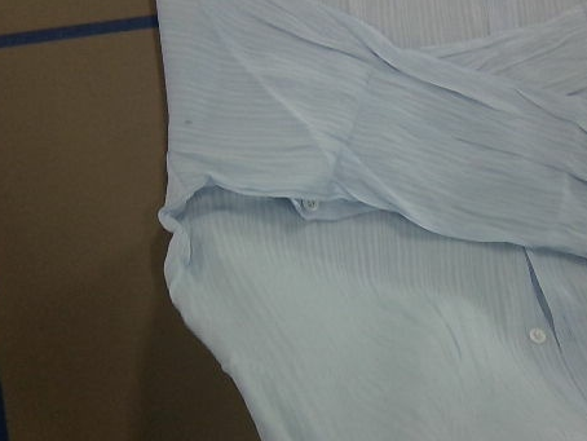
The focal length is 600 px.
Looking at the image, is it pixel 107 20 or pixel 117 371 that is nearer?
pixel 117 371

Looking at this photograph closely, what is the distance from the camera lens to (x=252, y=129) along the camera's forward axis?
446mm

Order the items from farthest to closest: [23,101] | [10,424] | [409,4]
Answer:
[409,4] > [23,101] > [10,424]

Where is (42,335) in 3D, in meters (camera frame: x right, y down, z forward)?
(-0.167, 0.077, 0.409)

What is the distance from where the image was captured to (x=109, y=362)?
40.8 centimetres

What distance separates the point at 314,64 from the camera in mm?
463

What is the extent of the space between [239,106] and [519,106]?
8.59 inches

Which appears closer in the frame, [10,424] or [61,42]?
[10,424]

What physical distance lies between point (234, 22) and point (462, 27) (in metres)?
0.18

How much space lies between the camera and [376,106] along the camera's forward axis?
18.06 inches

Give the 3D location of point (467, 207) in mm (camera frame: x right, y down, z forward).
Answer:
(130, -10, 444)

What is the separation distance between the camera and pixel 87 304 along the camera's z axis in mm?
416

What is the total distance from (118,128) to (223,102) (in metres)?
0.08

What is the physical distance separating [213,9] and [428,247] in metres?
0.24

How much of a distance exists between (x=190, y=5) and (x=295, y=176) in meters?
0.15

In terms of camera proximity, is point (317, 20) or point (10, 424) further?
point (317, 20)

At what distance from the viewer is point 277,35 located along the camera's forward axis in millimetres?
467

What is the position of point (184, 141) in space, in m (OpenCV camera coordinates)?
(-0.078, -0.056, 0.442)

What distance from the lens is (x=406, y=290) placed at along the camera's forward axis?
0.42 metres

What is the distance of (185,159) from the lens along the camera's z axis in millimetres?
436

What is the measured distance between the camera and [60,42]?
0.46 metres

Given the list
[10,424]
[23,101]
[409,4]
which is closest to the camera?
[10,424]

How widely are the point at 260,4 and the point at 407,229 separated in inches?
8.07
